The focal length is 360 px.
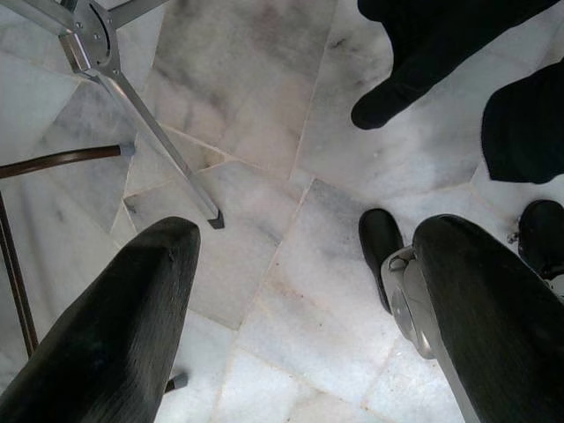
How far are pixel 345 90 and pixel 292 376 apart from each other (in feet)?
1.757

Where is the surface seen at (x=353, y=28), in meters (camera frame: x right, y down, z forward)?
(0.115, -0.316, 0.610)

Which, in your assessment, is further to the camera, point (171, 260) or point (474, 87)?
point (474, 87)

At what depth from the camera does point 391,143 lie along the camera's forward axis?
61.7 centimetres

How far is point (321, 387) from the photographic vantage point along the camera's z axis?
66.7 cm

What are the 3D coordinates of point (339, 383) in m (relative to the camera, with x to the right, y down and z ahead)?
(0.098, 0.320, 0.661)

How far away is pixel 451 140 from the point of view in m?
0.605

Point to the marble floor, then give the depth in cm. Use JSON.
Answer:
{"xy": [265, 176], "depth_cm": 64.9}

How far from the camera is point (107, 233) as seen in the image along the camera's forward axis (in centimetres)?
69.8

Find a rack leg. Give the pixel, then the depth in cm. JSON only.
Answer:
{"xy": [167, 150], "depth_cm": 47.7}

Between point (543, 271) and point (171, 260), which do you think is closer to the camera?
point (171, 260)

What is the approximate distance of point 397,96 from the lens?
22.0 cm

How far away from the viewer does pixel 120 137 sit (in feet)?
2.215

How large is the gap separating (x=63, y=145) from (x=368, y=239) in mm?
613

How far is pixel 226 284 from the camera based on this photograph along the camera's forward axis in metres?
0.674

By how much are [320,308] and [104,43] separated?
1.708 ft

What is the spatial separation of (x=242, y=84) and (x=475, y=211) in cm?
46.6

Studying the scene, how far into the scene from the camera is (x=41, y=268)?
2.361 feet

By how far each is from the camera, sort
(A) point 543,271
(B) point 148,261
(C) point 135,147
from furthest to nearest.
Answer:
(C) point 135,147
(A) point 543,271
(B) point 148,261
